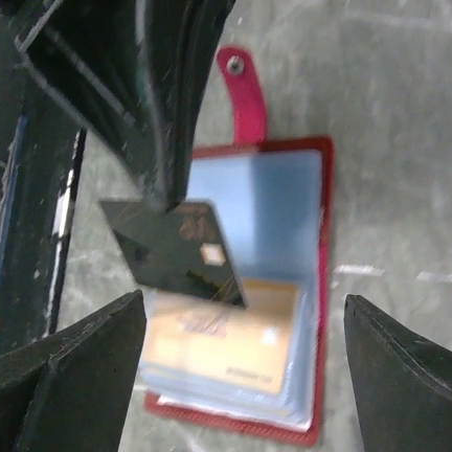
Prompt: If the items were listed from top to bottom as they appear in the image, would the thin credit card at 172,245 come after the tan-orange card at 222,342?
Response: no

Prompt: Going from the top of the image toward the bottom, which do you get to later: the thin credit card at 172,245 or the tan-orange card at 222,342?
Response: the tan-orange card

